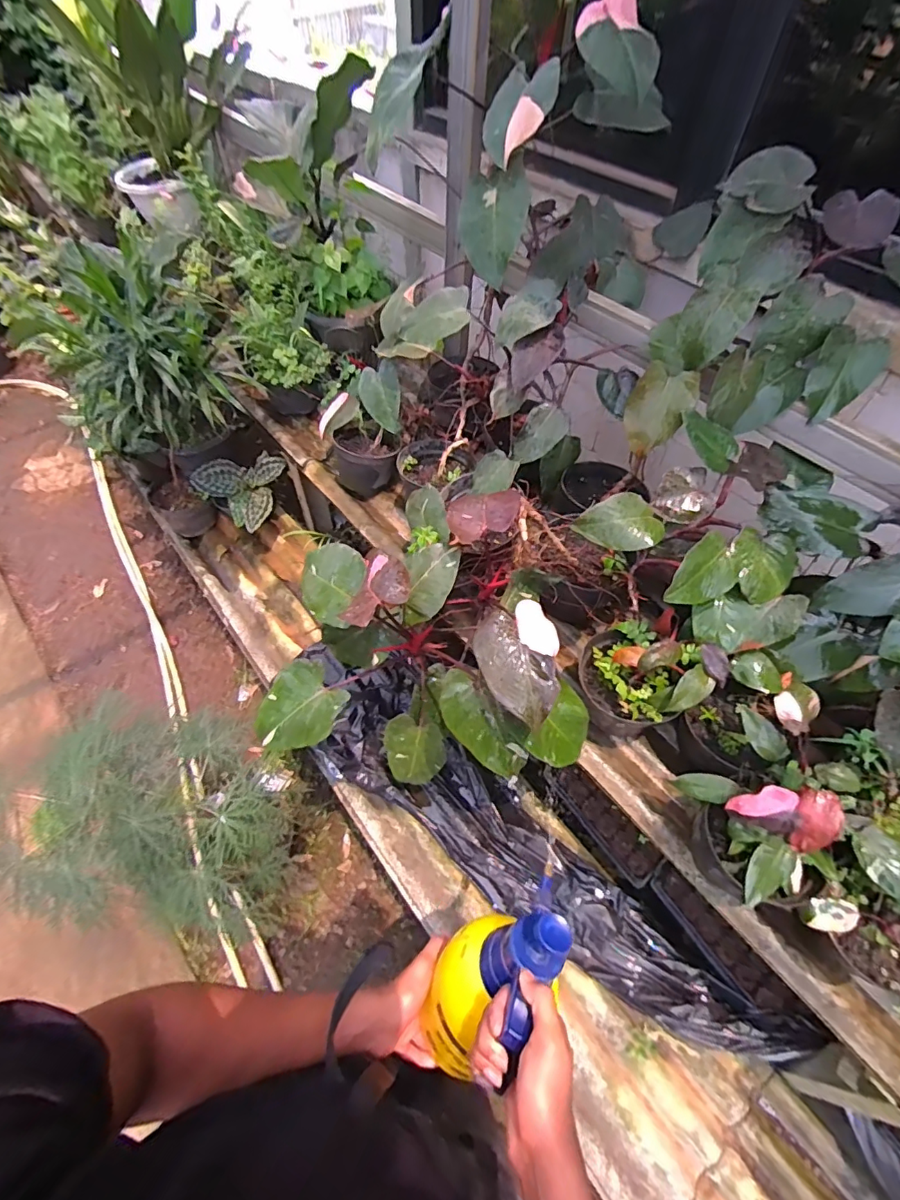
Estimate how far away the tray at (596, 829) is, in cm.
105.8
